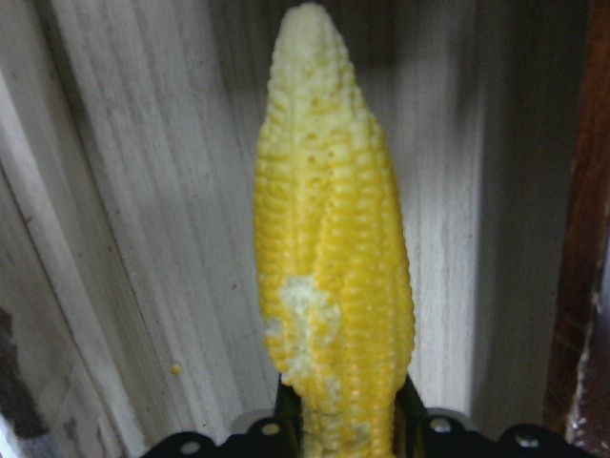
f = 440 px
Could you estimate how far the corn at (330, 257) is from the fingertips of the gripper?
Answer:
6.7 cm
